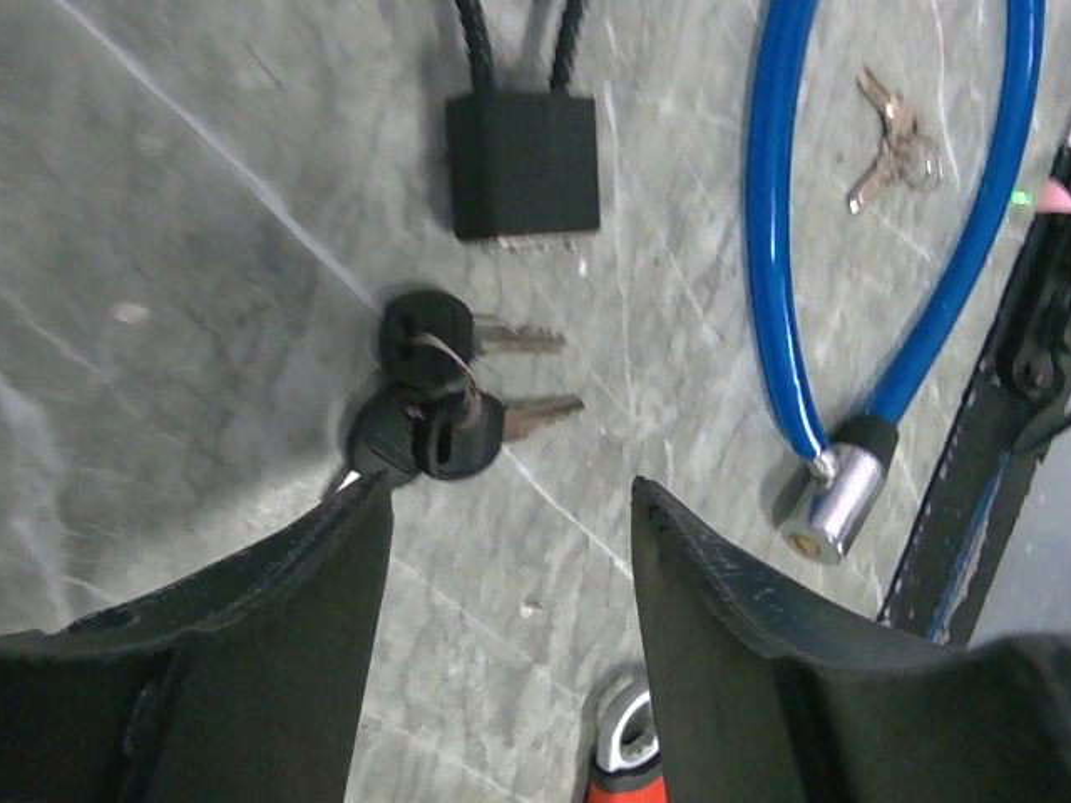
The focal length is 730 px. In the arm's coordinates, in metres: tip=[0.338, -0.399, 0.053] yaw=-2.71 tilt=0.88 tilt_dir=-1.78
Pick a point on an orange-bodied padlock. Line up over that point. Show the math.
Orange-bodied padlock: pixel (618, 748)
Spot straight below the gripper: (447, 459)
Offset right in the image ≈ 0.064 m
Offset up in the image ≈ -0.111 m
Image right, in the arm's axes = (cos(yaw), sin(yaw)) = (cos(-2.71), sin(-2.71)) = (-0.908, -0.418)
Image up, in the arm's axes = (-sin(yaw), cos(yaw)) = (0.418, -0.908)
Move = offset right × image right + offset up × image up = 0.064 × (-0.908, -0.418) + (-0.111) × (0.418, -0.908) = (-0.105, 0.074) m
New position = tip + move = (0.338, -0.399) + (-0.105, 0.074) = (0.233, -0.325) m
Length of the move = √((-0.105)² + 0.074²) = 0.128 m
Lined up to begin with (within 0.02 m)? 0.128 ≥ 0.02, so no
